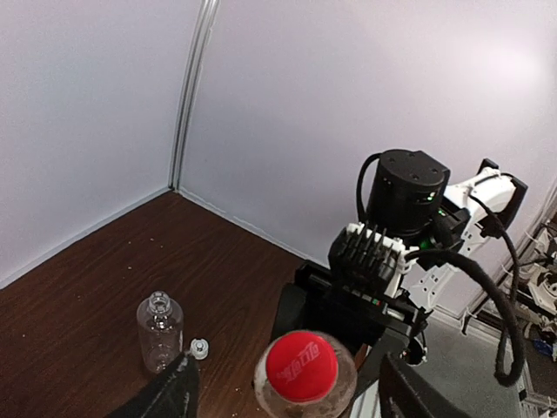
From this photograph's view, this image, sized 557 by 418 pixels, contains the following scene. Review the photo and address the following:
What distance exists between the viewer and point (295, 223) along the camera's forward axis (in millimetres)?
841

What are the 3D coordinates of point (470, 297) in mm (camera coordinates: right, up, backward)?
(533, -232, -714)

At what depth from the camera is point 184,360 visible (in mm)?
80

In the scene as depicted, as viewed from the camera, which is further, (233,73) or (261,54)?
(233,73)

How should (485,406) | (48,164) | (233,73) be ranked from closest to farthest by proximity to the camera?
(48,164) < (485,406) < (233,73)

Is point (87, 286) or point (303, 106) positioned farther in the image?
point (303, 106)

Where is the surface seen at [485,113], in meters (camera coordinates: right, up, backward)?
(0.451, 0.234, -0.532)

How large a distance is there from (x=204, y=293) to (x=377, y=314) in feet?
1.592

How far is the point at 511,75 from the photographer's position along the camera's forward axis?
0.470m

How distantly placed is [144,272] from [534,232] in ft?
3.084

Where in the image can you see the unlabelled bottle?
(159, 329)

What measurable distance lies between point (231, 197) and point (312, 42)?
1.670 ft

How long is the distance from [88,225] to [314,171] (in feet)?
2.004

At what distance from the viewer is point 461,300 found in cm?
72.9

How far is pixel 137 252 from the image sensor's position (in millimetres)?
628

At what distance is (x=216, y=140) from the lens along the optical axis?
0.838 meters

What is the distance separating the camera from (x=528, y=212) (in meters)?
0.562

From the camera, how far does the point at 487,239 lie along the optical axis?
43.7 centimetres

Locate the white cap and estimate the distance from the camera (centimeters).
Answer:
(200, 348), 46.4 centimeters
